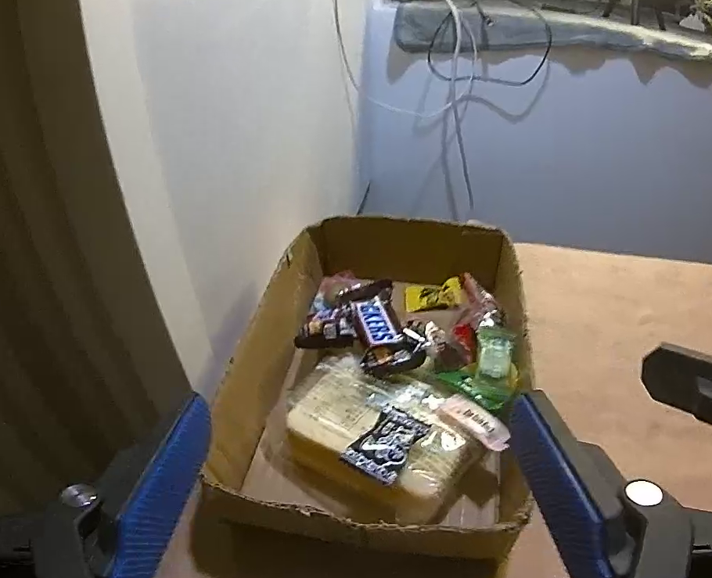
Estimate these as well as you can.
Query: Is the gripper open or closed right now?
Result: It is open.
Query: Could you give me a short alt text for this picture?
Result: A gripper reaches toward an open box of wrapped sweets and a larger packaged item on a tan surface.
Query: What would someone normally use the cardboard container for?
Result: It is normally used to hold, store or carry things.
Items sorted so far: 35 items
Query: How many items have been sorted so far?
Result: So far, 35 items have been sorted.
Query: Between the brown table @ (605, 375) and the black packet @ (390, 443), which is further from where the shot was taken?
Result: The brown table.
